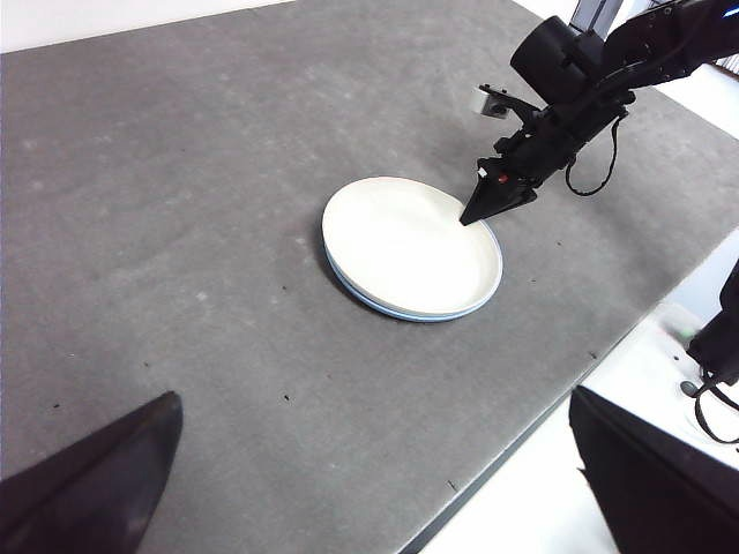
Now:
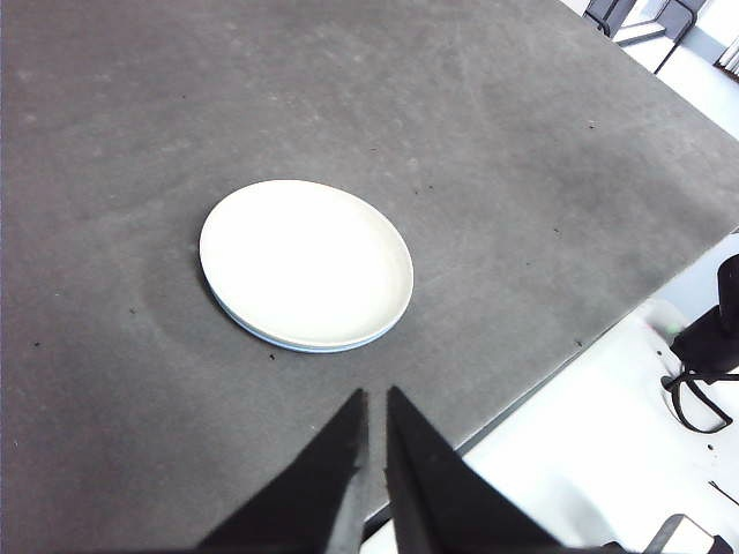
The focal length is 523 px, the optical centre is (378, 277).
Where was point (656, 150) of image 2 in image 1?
[652, 154]
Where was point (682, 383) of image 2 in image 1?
[703, 387]
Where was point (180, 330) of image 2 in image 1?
[195, 379]
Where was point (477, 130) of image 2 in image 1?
[471, 153]
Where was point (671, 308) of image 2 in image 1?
[683, 312]
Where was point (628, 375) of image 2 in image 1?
[647, 384]
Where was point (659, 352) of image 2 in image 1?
[676, 358]
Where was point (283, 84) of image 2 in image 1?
[278, 128]
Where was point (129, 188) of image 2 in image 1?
[137, 244]
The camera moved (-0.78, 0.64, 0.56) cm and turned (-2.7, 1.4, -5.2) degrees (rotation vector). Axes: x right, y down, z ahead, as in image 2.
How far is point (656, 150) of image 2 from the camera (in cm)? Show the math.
Match in image 1: (652, 154)
Lens distortion: small
Corrected for the turn = (652, 154) rotated by (2.7, -1.4, 5.2) degrees = (650, 154)
Shift in x = 650 − 656 = -6 px, too small to triangulate
Depth by eye ≈ 82.7 cm
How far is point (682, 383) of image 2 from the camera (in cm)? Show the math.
Match in image 1: (703, 387)
Lens distortion: small
Corrected for the turn = (703, 387) rotated by (2.7, -1.4, 5.2) degrees = (673, 388)
Shift in x = 673 − 682 = -9 px, too small to triangulate
Depth by eye ≈ 55.2 cm
